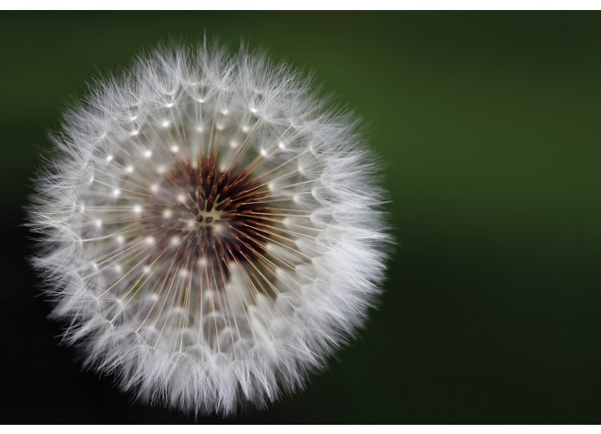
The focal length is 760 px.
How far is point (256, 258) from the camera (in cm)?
9.4
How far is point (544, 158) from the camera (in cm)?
10.8
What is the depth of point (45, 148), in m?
0.102
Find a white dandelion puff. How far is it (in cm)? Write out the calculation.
Pixel: (209, 229)
Opposite edges: (174, 49), (242, 405)
Size in the image = sqrt((242 - 174)^2 + (405 - 49)^2) = 362 px
Actual size: about 4.4 cm
Distance = focal length * actual size / size in the image = 760 * 4.4 / 362 = 9.2 cm
